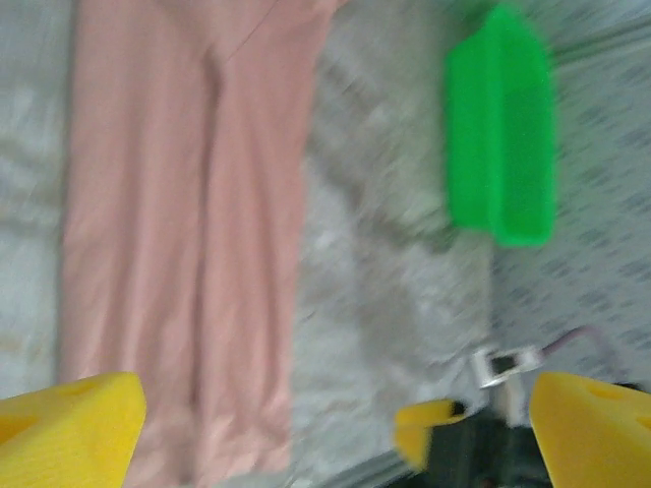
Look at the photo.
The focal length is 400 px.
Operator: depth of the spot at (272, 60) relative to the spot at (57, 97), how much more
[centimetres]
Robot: 13.6cm
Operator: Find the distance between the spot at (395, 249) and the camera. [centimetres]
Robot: 57.7cm
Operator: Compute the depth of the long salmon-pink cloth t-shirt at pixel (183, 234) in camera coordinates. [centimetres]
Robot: 35.5cm
